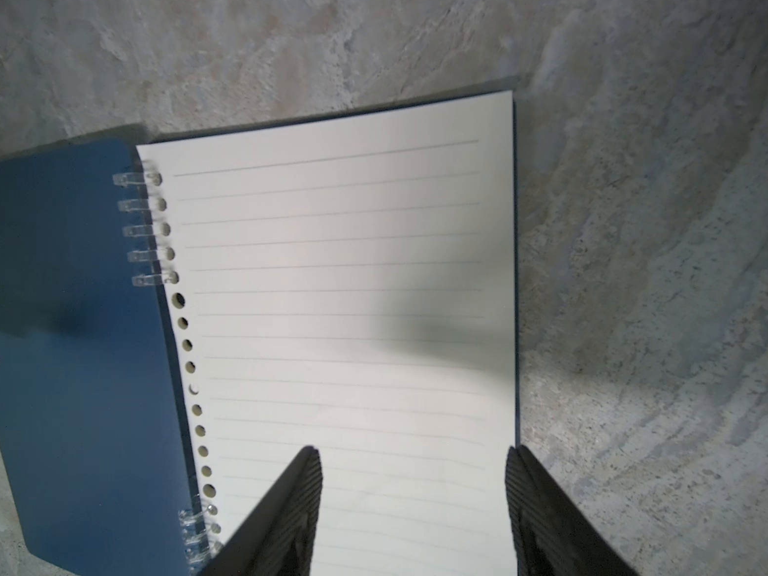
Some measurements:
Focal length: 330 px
Where does the white lined page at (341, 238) sit laterally compared with the fingertips? Measure in centimeters. Return JSON. Positive means left.
Answer: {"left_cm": 2.6}
